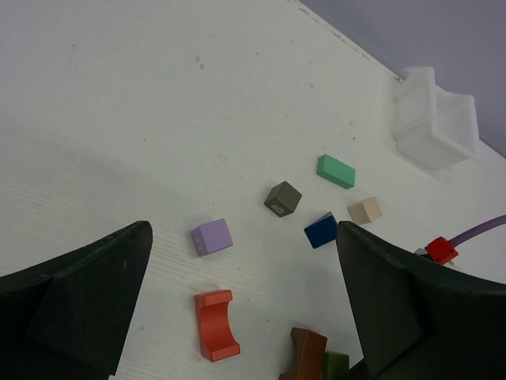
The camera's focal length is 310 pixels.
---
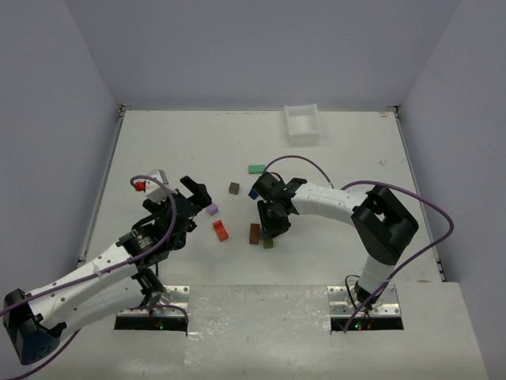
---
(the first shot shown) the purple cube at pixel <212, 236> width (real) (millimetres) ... 38
